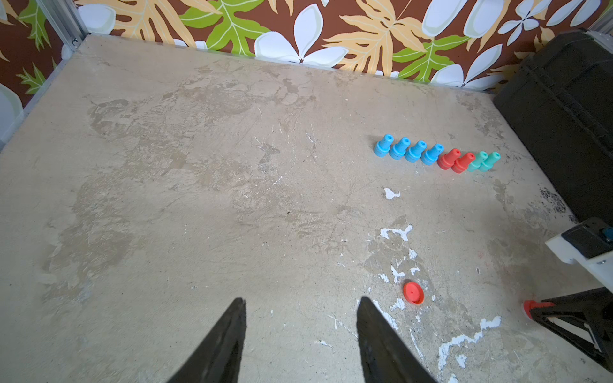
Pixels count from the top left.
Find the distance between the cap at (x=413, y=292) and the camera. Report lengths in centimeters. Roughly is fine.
approx. 30 cm
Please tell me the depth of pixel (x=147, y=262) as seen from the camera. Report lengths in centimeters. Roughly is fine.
approx. 25 cm
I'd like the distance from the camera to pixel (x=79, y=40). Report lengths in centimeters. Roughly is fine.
approx. 43 cm
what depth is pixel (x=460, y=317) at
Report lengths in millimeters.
approx. 295 mm
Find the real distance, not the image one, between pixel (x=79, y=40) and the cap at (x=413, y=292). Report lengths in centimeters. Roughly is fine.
approx. 75 cm
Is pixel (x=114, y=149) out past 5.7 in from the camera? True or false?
true
